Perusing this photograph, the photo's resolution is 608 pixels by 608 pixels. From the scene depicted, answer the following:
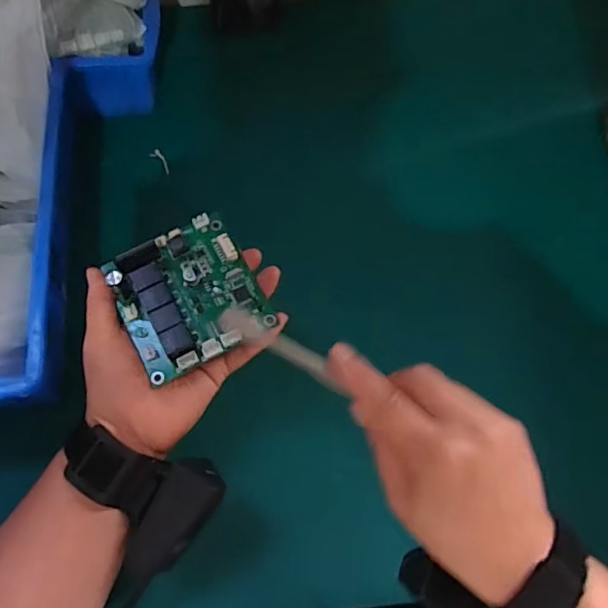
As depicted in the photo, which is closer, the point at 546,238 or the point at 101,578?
the point at 101,578

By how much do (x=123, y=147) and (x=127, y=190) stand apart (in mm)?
45

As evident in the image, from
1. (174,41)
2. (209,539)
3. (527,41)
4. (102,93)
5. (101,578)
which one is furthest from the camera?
(527,41)

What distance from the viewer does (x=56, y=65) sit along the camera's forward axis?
422mm

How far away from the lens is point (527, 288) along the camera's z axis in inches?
20.15

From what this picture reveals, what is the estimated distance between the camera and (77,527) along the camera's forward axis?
0.306 m

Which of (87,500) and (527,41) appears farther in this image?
(527,41)

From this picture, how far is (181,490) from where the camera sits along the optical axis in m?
0.316

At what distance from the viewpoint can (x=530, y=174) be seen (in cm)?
52.4

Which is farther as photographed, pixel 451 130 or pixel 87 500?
pixel 451 130

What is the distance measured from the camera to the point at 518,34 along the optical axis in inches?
24.03

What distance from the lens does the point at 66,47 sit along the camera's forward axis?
0.430 m

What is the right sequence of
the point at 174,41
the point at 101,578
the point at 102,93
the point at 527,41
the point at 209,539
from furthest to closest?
the point at 527,41
the point at 174,41
the point at 102,93
the point at 209,539
the point at 101,578

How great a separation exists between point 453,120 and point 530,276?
0.586 ft

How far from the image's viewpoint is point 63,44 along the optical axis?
0.427m

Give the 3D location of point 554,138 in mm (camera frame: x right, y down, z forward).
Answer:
(237, -162, 538)

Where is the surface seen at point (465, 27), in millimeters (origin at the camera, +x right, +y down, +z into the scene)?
(178, -312, 607)

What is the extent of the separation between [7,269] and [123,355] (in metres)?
0.103

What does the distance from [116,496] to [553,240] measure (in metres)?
0.416

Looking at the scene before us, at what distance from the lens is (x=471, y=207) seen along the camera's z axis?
1.765ft

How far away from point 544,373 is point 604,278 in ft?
0.308

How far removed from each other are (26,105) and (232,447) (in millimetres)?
295

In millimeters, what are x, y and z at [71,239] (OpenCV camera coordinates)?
(-200, -56, 437)
